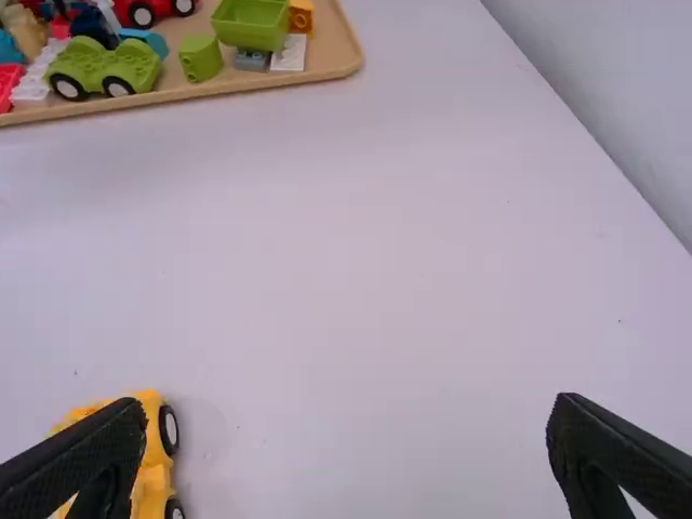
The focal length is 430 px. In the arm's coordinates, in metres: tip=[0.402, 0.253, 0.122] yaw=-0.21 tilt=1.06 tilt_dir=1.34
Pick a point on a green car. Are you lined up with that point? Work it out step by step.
Green car: at (84, 69)
Going straight down, the gripper lands at: (340, 499)
Error right in the picture ≈ -0.233 m
Error up in the picture ≈ 0.335 m
Picture right, in the arm's axes = (cos(yaw), sin(yaw)) = (cos(-0.21), sin(-0.21)) = (0.978, -0.208)
Picture up, in the arm's axes = (-sin(yaw), cos(yaw)) = (0.208, 0.978)
Move = error right * picture right + error up * picture up = -0.233 * (0.978, -0.208) + 0.335 * (0.208, 0.978) = (-0.158, 0.376) m
New position = tip + move = (0.402, 0.253) + (-0.158, 0.376) = (0.244, 0.629) m
Length of the move = sqrt((-0.158)^2 + 0.376^2) = 0.408 m
Lined up (within 0.02 m)? 0.408 >= 0.02, so no
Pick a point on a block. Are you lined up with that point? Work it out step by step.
Block: at (289, 60)
Going straight down, the gripper lands at: (340, 499)
Error right in the picture ≈ -0.054 m
Error up in the picture ≈ 0.384 m
Picture right, in the arm's axes = (cos(yaw), sin(yaw)) = (cos(-0.21), sin(-0.21)) = (0.978, -0.208)
Picture up, in the arm's axes = (-sin(yaw), cos(yaw)) = (0.208, 0.978)
Move = error right * picture right + error up * picture up = -0.054 * (0.978, -0.208) + 0.384 * (0.208, 0.978) = (0.027, 0.387) m
New position = tip + move = (0.402, 0.253) + (0.027, 0.387) = (0.429, 0.640) m
Length of the move = sqrt(0.027^2 + 0.387^2) = 0.388 m
Lined up (within 0.02 m)? 0.388 >= 0.02, so no
